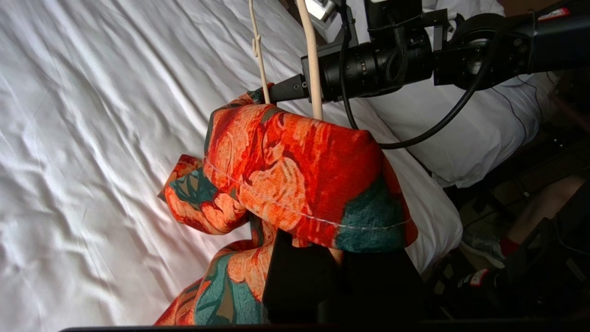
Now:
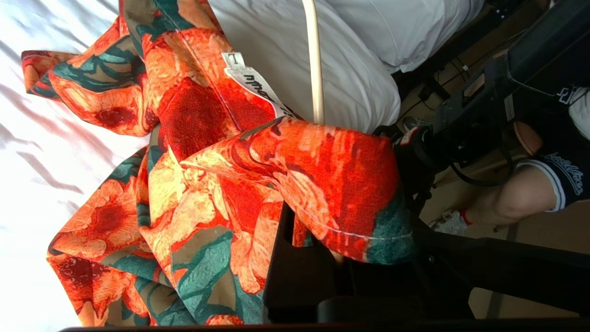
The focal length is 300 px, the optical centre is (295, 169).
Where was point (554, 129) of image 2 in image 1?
out of view
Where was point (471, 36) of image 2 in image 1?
[528, 159]
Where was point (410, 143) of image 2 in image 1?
[481, 285]
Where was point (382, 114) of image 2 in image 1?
[446, 242]
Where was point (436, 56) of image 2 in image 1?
[491, 175]
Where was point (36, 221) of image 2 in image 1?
out of view
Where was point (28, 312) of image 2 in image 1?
out of view
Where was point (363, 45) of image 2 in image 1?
[427, 175]
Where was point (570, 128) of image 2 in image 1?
out of view
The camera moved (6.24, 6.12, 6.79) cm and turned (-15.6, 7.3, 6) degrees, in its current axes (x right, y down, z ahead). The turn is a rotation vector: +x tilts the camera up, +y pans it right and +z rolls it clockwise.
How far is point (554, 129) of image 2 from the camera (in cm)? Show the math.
Match in image 1: out of view, so can't triangulate
Estimated depth ~ 100.1 cm
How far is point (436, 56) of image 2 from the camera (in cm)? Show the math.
Match in image 1: (491, 175)
Lens distortion: small
With the camera's turn undone = (491, 175) rotated by (15.6, -7.3, -6) degrees = (442, 76)
Disparity in y = 76 - 56 = 20 px
Pixels from centre = 76 - 169 = -93 px
Depth = (focal length * move down - pixels from centre * move ahead) / disparity = (300 * 6.12 - (-93) * 6.79) / 20 = (1836 - (-631.47)) / 20 = 2467.47 / 20 = 123.4 cm
